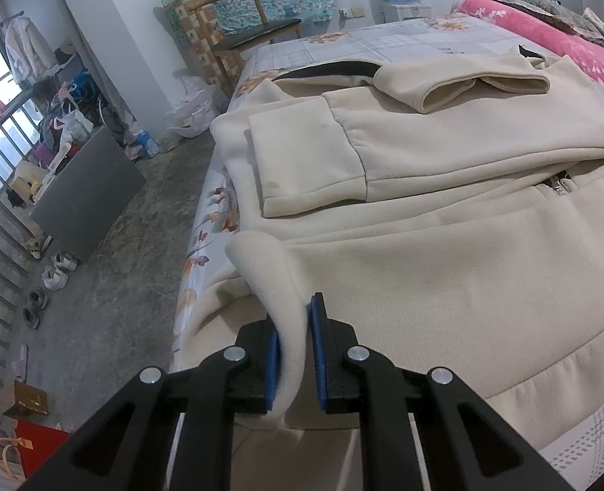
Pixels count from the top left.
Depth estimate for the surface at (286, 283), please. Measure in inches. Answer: The camera is 4.0in from the surface at (286, 283).
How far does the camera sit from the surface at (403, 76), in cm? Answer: It's roughly 18.5cm from the lens.
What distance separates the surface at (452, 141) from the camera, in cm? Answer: The surface at (452, 141) sits about 15.2cm away.
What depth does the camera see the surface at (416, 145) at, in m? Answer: Approximately 0.156m.
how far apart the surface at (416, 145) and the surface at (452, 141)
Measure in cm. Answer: They're about 2.8cm apart.
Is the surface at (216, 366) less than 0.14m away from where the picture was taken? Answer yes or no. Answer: yes
